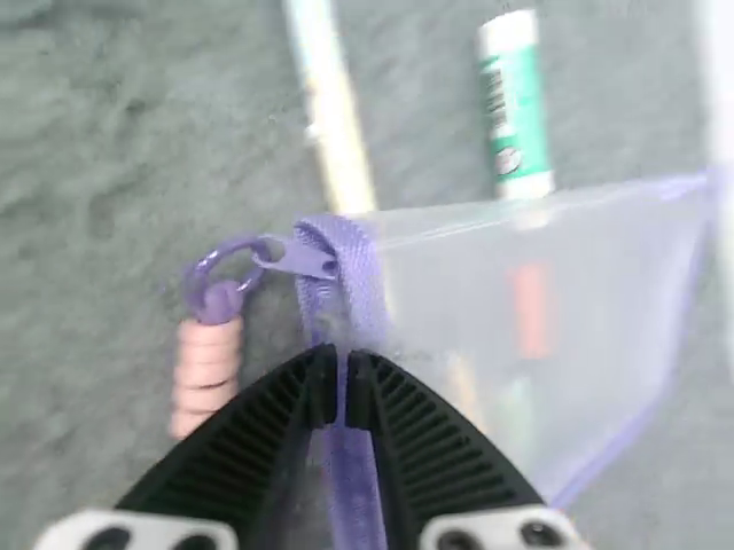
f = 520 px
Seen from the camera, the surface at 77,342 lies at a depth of 12.8 centimetres.
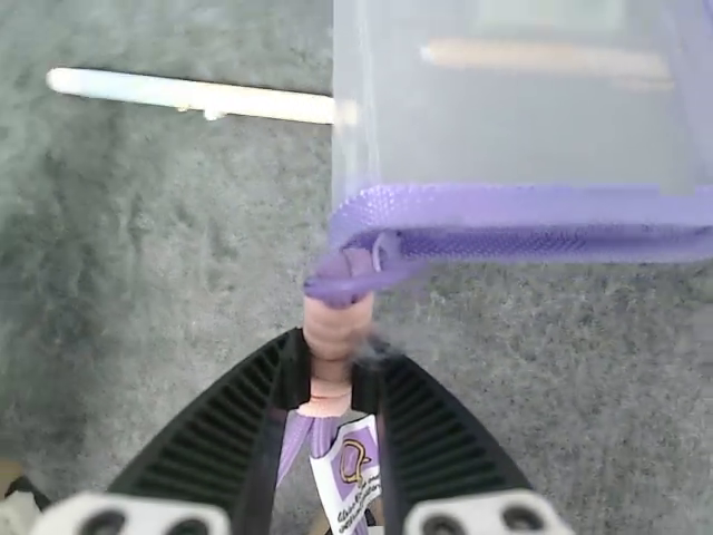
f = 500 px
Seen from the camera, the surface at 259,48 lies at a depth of 23.6 centimetres.
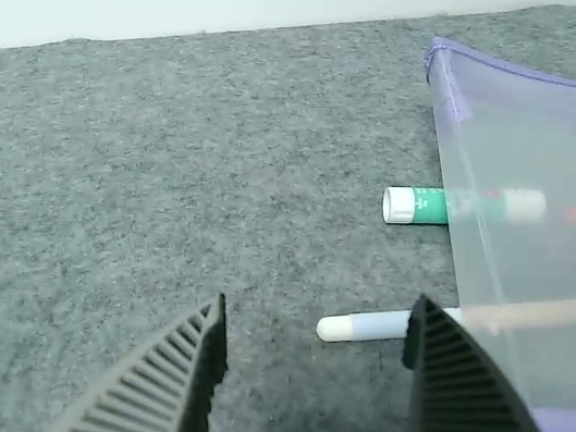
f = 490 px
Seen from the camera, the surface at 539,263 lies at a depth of 25.9 centimetres.
